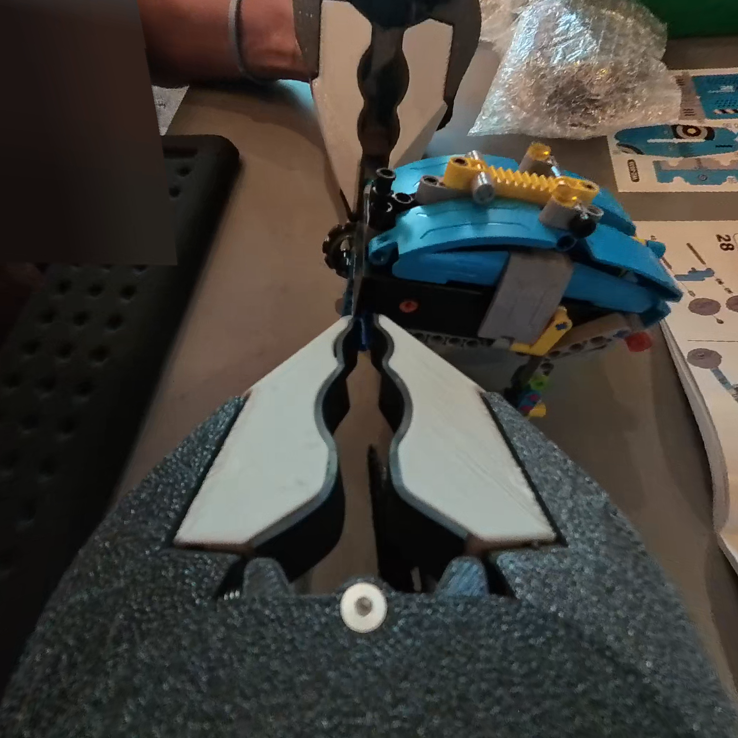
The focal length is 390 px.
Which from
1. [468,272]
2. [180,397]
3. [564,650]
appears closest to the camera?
[564,650]

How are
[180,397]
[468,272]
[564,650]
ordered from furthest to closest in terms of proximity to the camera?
[180,397] → [468,272] → [564,650]

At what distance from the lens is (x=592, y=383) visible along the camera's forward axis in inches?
8.37

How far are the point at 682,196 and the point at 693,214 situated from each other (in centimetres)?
1.6

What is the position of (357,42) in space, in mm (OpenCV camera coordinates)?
(-5, -154, 179)

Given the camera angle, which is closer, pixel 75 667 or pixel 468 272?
pixel 75 667

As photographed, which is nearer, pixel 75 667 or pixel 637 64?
pixel 75 667

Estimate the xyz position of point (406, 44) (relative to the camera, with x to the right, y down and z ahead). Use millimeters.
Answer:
(18, -155, 182)

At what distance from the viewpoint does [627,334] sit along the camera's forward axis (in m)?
0.15

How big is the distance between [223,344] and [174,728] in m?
0.22

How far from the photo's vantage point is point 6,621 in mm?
177

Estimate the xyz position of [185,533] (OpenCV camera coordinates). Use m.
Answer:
(-0.030, 0.027, 0.065)

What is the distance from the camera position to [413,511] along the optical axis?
69mm

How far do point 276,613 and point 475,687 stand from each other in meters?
0.03

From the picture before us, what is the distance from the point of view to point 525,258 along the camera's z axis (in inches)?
5.09

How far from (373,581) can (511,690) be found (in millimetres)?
155

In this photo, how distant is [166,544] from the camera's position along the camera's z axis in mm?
64

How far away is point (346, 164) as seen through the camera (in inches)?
6.95

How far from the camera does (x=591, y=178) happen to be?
269mm

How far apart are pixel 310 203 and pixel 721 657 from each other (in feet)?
1.08

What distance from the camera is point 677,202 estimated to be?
0.25 metres

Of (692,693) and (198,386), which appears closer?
(692,693)

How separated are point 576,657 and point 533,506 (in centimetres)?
2.4
